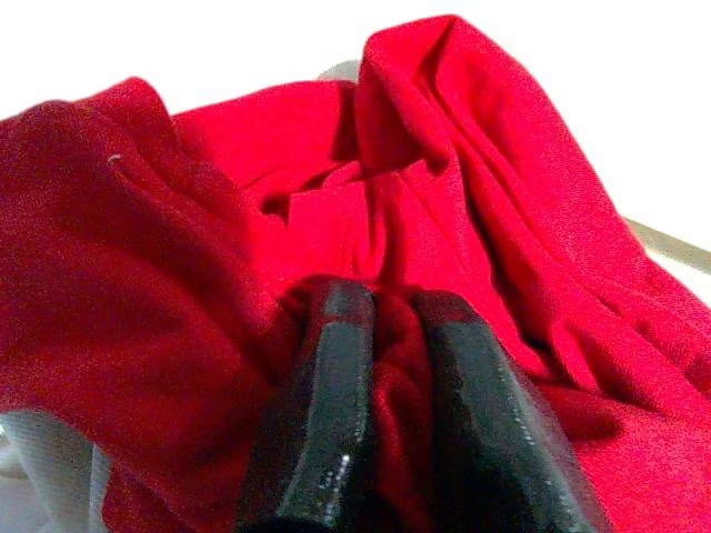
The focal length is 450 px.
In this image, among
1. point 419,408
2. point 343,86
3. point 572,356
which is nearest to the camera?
point 419,408

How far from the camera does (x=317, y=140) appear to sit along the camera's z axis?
5.47 inches

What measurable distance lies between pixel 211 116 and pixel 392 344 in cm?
9.6

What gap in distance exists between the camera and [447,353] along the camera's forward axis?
67 mm

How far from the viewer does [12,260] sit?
0.295 feet

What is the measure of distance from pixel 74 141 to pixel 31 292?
0.03m

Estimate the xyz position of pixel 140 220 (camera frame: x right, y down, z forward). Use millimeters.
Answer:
(-43, -8, 89)

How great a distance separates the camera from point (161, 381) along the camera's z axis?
0.272 ft

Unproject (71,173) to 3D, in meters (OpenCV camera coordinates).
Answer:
(-0.059, -0.018, 0.093)

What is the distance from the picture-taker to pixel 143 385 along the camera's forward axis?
0.273ft

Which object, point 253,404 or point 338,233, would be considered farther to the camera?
point 338,233

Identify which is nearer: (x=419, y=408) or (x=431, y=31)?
(x=419, y=408)

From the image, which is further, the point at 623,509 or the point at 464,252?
the point at 464,252

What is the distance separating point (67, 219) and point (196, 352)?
40mm

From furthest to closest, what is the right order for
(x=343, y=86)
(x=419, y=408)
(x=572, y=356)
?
1. (x=343, y=86)
2. (x=572, y=356)
3. (x=419, y=408)

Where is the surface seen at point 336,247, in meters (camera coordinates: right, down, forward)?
(-0.005, -0.003, 0.109)

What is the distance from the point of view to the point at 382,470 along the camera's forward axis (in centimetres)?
6.1

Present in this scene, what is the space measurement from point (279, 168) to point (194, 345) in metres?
0.07

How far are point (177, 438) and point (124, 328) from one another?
0.076 ft

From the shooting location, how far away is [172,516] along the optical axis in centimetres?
8.3

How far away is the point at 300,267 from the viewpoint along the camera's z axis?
104 millimetres

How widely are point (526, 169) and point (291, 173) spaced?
66mm

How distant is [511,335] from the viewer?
10.6 cm
